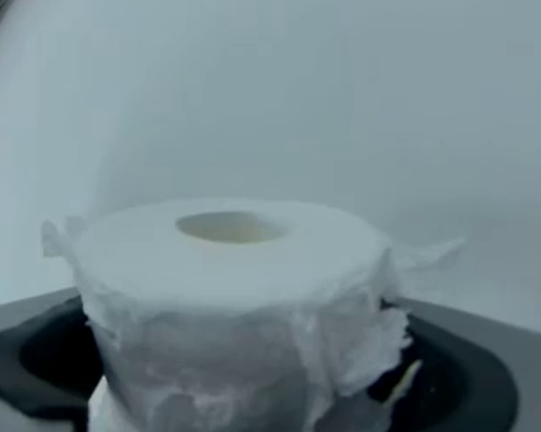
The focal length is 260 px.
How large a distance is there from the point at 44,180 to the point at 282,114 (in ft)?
1.290

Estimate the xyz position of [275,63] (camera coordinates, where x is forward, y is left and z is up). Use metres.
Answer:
(0.247, -0.009, 0.160)

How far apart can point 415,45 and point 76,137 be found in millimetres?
457

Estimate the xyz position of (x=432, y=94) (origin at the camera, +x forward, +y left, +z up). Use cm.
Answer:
(20.7, -15.2, 10.4)

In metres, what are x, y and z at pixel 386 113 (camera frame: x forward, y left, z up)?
(0.217, -0.107, 0.088)

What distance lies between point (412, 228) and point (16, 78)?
0.889m

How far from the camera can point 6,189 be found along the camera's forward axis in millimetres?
370

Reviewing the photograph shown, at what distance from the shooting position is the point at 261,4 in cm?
25.8

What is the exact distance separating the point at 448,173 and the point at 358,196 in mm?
80

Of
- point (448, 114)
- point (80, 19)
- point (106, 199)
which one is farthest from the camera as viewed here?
point (80, 19)

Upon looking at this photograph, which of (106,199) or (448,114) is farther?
(106,199)

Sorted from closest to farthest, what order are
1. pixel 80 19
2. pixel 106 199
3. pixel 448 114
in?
pixel 448 114, pixel 106 199, pixel 80 19

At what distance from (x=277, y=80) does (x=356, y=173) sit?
0.406 ft

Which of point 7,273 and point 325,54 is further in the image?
point 7,273

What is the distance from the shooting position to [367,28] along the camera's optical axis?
22.5 cm

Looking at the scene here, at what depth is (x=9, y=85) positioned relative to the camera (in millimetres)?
444

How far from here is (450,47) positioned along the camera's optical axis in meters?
0.203

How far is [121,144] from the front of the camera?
0.946 feet

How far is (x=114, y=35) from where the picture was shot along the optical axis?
12.83 inches

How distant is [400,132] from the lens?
8.43 inches

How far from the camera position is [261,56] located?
0.825 feet

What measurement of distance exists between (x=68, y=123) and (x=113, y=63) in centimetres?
12.6

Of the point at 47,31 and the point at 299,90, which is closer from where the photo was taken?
the point at 299,90
